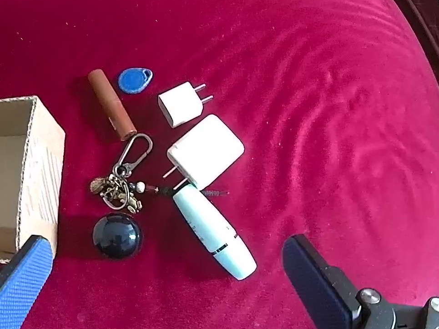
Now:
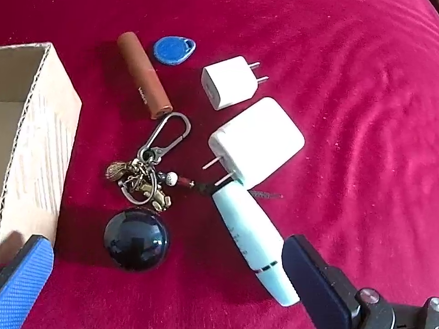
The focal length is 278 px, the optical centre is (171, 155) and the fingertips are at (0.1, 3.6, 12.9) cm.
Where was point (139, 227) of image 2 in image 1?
[119, 227]
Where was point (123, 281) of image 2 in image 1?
[111, 272]
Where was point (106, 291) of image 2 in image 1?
[99, 280]
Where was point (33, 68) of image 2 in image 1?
[25, 115]
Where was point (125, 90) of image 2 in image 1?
[98, 117]
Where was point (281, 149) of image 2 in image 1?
[225, 155]
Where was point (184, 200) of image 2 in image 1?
[151, 202]
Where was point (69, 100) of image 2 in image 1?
[55, 137]
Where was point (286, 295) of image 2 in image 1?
[239, 271]
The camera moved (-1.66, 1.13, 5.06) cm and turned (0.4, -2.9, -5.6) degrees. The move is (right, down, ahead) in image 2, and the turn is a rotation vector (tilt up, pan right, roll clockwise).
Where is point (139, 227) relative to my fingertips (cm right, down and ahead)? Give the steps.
In image 1: (119, 227)
Lens distortion: too large to triangulate
Estimated depth ≈ 14.5 cm
Right of the camera = (x - centre x) * depth / focal length = (139 - 171) * 14.5 / 278 = -1.7 cm
Down from the camera = (y - centre y) * depth / focal length = (227 - 155) * 14.5 / 278 = 3.8 cm
Offset = (right, down, depth) - fingertips = (-1.7, 3.8, 14.5) - (0.1, 3.6, 12.9) = (-1.8, 0.2, 1.6) cm
If I closed now, would that point be between the fingertips? maybe
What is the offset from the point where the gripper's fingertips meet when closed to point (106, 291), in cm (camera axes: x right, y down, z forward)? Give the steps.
In image 1: (99, 280)
Lens distortion: noticeable, but triangulation still works here
Corrected for the turn = (99, 280) rotated by (-0.4, 2.9, 5.6) degrees = (102, 274)
Disparity in y = 274 - 291 = -17 px
Pixels from centre = 274 - 155 = 119 px
Depth = (focal length * move down - pixels from centre * move ahead) / disparity = (278 * 1.13 - 119 * 5.06) / (-17) = (314.14 - 602.14) / (-17) = -288 / (-17) = 16.9 cm
Right of the camera ≈ -4.4 cm
Down from the camera ≈ 9.2 cm
Offset = (right, down, depth) - fingertips = (-4.4, 9.2, 16.9) - (0.1, 3.6, 12.9) = (-4.5, 5.6, 4.0) cm
If I closed now, would that point be between the fingertips? no
